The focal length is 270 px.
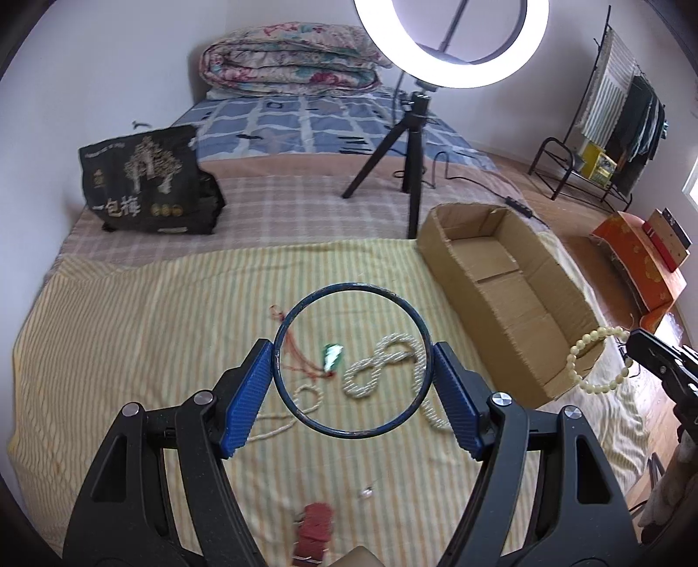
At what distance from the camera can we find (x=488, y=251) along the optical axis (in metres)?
0.367

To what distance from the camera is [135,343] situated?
20.7cm

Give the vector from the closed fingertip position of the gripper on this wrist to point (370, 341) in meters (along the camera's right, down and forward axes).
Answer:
(0.020, 0.031, 0.129)

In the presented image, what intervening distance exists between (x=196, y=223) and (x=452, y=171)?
1.706 feet

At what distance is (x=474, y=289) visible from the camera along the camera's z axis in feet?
0.794

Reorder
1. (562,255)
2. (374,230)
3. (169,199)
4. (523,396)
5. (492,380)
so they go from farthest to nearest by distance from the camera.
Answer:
(562,255) → (374,230) → (169,199) → (492,380) → (523,396)

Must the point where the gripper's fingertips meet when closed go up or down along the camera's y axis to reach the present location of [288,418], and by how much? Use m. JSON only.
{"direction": "down", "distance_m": 0.086}

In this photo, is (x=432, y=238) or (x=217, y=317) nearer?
(x=217, y=317)

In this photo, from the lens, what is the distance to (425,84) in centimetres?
24.6

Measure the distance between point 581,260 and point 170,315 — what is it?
1.638 metres

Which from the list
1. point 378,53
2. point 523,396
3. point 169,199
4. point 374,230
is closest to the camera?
point 523,396

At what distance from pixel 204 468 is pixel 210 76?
1.126 metres

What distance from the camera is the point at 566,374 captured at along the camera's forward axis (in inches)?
8.96

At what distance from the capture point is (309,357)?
240mm

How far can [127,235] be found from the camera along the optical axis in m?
0.295

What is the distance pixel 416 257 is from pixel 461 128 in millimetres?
1715

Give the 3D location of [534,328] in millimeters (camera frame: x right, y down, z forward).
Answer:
(242, 69, 288)

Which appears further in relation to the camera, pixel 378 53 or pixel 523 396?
pixel 378 53

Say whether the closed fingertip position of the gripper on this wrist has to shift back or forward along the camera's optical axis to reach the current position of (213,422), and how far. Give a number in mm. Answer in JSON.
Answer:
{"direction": "back", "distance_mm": 66}

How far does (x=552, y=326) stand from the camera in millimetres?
292

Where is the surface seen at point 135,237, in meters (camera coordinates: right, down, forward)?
(-0.310, -0.054, 0.295)

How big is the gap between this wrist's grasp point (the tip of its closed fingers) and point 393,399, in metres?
0.128

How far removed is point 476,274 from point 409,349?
0.150 meters

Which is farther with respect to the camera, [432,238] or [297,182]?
[297,182]

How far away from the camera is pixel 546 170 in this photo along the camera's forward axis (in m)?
1.740

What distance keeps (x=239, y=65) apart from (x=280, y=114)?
1.192 feet

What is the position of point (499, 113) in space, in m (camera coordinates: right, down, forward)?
(1.064, -1.151, 1.443)
